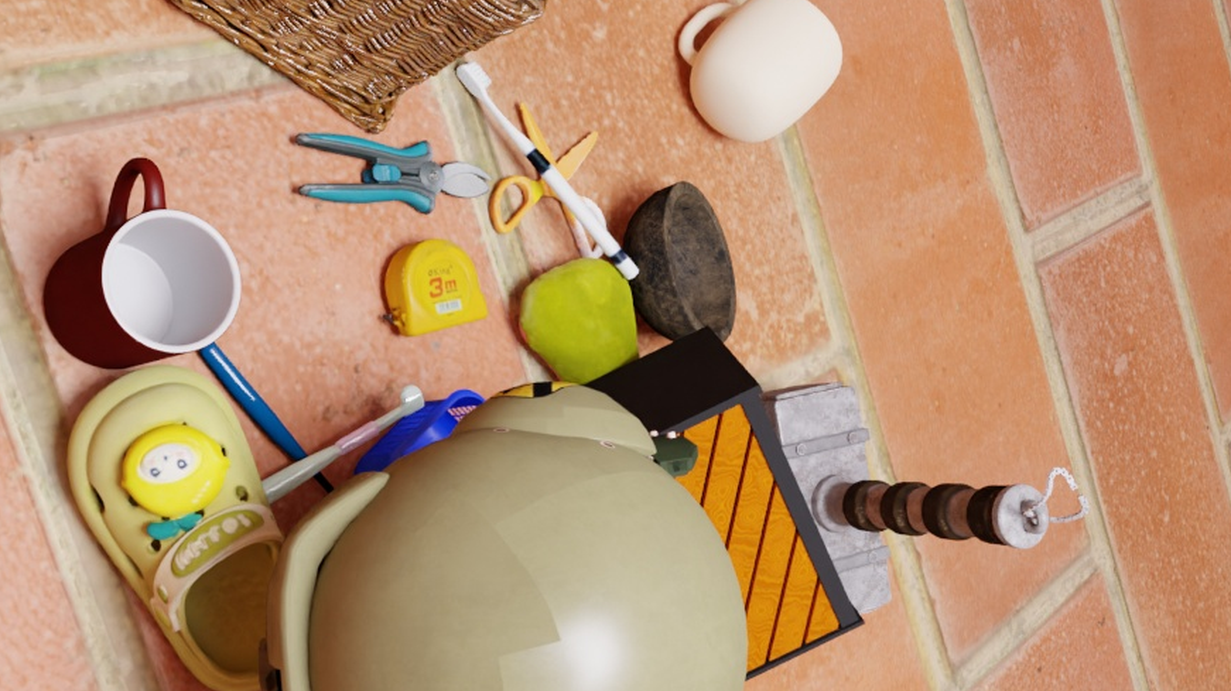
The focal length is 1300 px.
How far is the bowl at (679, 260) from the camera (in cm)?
95.2
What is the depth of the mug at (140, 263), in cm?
67.8
